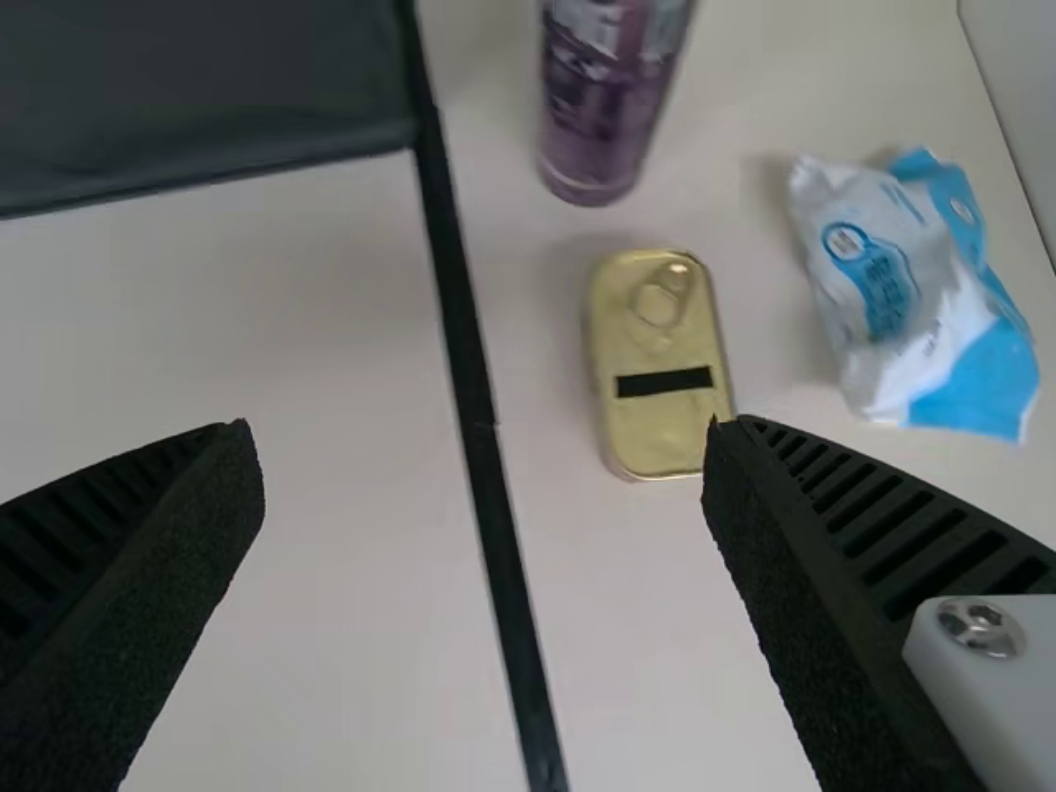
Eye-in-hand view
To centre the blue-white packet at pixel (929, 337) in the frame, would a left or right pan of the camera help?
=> right
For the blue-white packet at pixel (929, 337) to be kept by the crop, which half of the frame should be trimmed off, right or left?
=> left
